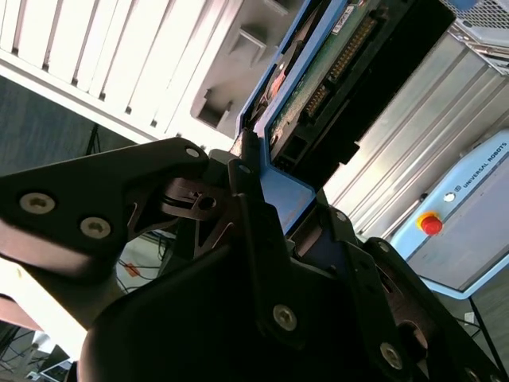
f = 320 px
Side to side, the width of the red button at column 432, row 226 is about 3 centimetres.
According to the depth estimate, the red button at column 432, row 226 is 48 centimetres from the camera.
